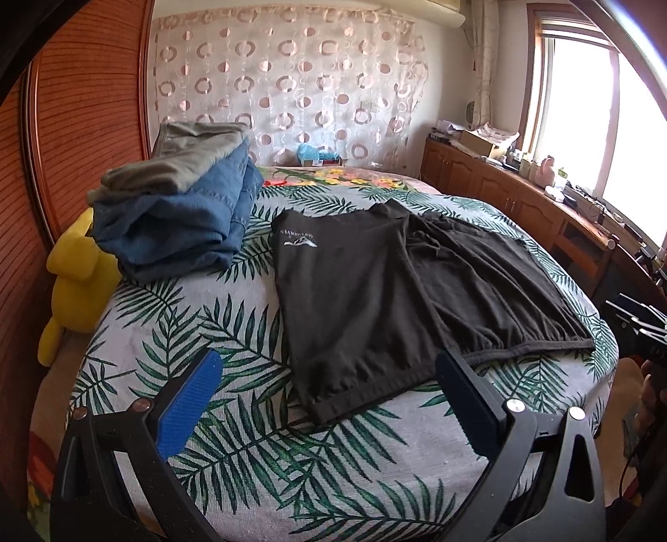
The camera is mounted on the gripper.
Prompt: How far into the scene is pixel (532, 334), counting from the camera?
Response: 195 mm, roughly.

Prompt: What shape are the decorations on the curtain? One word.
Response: Round

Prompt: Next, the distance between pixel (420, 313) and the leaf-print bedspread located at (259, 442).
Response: ~159 mm

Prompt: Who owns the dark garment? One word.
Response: Unknown

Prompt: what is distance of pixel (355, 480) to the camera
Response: Close to 113 mm.

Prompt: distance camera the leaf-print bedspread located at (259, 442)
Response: Roughly 126 mm from the viewpoint.

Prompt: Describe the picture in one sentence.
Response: A dark garment is spread out on a bed with a leaf-print cover, beside a stack of folded clothes, in a bright room with a wooden cabinet by the window and gripper fingers in the foreground.

